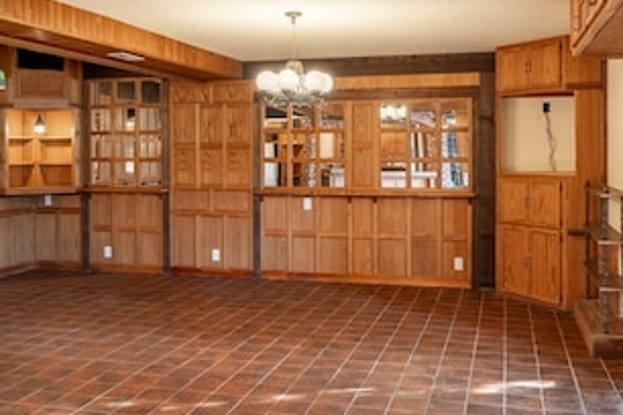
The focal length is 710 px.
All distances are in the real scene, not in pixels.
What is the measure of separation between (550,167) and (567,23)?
6.48ft

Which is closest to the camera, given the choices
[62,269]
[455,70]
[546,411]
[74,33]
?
[546,411]

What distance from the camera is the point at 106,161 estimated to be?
817 centimetres

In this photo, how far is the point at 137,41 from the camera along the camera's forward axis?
5.49m

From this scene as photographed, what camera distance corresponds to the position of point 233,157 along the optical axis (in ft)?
25.5

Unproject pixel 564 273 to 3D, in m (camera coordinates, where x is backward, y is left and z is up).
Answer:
(-6.09, -2.16, -0.55)

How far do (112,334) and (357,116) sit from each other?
11.1 ft

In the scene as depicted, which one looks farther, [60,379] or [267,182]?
[267,182]

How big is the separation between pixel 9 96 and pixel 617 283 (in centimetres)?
624

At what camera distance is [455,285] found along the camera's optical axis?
7191 mm

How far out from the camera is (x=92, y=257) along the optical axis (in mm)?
8289

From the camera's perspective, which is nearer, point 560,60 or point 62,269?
point 560,60

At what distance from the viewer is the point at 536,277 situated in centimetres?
636

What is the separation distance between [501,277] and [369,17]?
301 cm

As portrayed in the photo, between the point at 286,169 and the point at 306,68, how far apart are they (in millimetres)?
1130

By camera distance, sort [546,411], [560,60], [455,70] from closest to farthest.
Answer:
[546,411], [560,60], [455,70]

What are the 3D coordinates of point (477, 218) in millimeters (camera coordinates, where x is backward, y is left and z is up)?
(-7095, -1655, -96)

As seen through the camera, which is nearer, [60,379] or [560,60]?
[60,379]

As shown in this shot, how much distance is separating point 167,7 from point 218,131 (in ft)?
10.3

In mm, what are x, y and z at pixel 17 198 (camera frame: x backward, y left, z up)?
(-7971, 3327, 119)

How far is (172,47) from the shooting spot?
6.12 metres

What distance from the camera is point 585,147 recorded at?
19.7 ft

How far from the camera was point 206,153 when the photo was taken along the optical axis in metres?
7.83
